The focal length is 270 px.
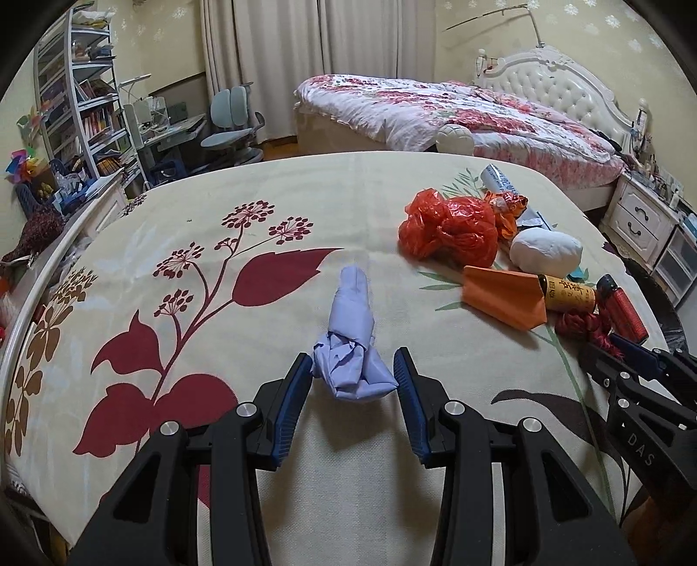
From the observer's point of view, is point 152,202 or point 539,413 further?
point 152,202

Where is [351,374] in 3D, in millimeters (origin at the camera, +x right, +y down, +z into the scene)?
(1, 32, 102)

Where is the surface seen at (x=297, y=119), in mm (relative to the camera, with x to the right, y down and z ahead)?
(-427, -1397, 1807)

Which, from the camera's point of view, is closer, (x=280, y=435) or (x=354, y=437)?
(x=280, y=435)

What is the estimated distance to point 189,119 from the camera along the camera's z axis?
5.697ft

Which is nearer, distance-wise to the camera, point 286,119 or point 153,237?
point 153,237

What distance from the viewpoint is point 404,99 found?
77.7cm

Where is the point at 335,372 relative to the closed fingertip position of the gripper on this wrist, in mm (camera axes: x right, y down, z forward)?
(-6, -3, -29)

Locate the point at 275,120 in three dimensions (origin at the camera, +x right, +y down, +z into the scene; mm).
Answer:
(-764, -1770, 2265)

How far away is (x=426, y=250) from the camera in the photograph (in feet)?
0.604

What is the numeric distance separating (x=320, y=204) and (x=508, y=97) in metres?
2.023

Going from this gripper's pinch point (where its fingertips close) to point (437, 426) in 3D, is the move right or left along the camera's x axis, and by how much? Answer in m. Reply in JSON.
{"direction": "right", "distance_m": 0.027}

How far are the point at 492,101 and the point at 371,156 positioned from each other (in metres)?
1.866

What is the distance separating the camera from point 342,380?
100 millimetres

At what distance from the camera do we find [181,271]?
200 mm

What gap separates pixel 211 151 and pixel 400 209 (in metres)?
2.717

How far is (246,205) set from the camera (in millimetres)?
271

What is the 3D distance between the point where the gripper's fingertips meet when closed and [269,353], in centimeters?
4.9

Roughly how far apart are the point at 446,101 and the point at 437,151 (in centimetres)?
50.8

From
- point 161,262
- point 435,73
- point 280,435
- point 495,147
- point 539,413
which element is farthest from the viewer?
point 435,73

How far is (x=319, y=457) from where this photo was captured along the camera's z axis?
107mm

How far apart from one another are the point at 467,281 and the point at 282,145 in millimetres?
2868

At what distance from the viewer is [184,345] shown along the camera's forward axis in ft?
0.495

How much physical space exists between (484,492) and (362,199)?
0.852ft

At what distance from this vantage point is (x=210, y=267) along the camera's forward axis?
20.1 cm

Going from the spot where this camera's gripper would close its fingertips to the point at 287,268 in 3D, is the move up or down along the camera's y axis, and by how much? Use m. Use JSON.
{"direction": "up", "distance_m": 0.053}

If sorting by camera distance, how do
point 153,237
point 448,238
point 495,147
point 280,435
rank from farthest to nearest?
point 495,147 > point 153,237 > point 448,238 > point 280,435
